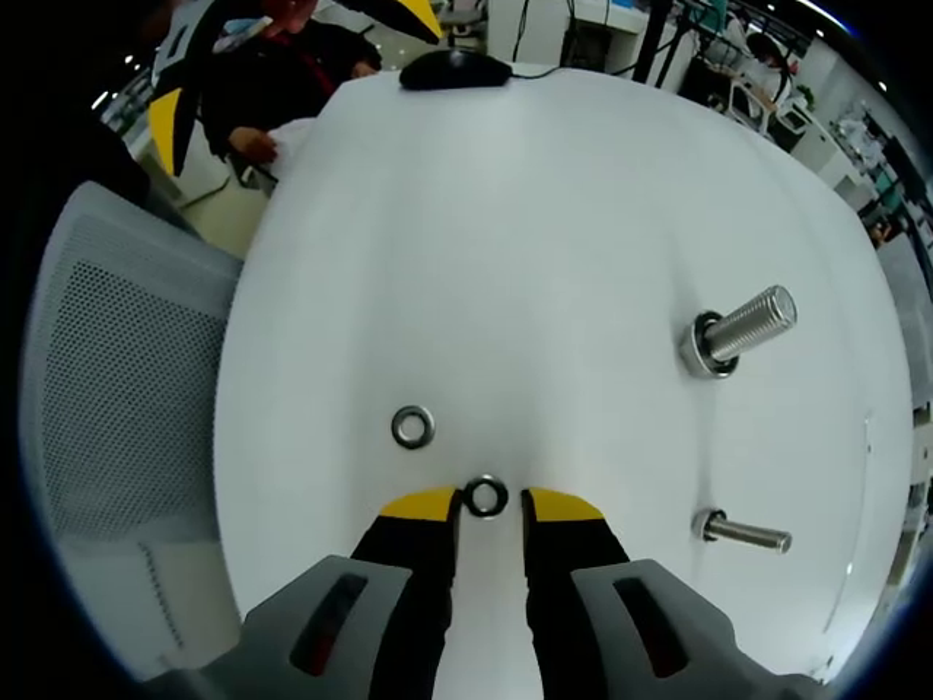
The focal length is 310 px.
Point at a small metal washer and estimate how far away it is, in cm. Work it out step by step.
Position in the image: (413, 411)
Opposite edges: (413, 406), (413, 448)
Size in the image = 448 - 406 = 42 px
Physical size ≈ 1.8 cm
Depth = focal length × physical size / size in the image = 310 × 1.8 / 42 = 13.3 cm
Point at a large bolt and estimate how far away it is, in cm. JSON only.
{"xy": [715, 341], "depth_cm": 11.2}
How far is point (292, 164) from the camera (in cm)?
18.6
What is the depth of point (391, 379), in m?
0.14
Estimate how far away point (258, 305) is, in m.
0.15
